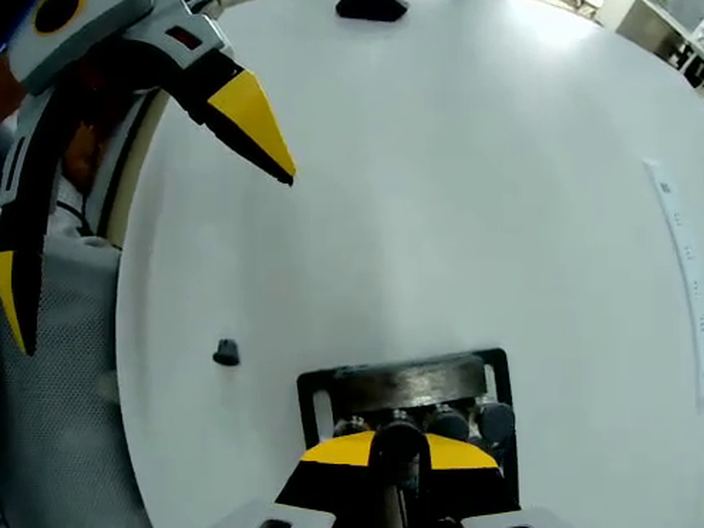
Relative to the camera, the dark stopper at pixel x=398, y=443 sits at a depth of 10 cm.
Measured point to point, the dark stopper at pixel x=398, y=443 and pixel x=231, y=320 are 15 cm apart.
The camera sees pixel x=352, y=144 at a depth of 24 cm.
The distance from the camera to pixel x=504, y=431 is 11 cm.
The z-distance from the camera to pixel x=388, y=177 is 22 cm.
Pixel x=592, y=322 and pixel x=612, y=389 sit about 6 cm from each other.
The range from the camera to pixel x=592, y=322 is 18 cm.
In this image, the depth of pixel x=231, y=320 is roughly 20 cm.
